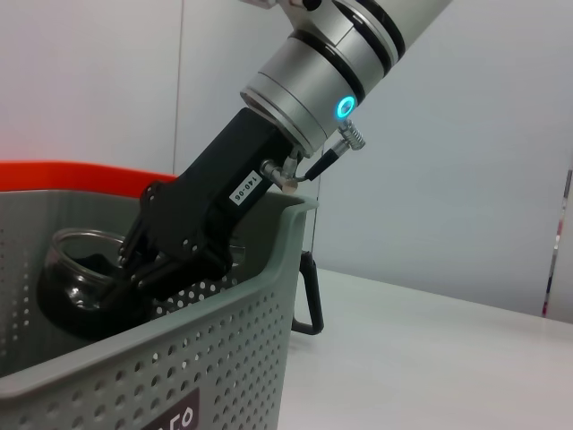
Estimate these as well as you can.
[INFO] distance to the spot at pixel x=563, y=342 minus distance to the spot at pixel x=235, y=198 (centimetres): 37.1
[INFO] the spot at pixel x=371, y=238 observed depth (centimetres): 97.8
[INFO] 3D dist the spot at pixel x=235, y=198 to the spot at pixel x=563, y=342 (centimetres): 57.0
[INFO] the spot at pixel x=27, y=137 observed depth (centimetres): 46.4
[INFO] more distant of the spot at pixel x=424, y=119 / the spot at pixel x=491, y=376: spot at pixel x=424, y=119
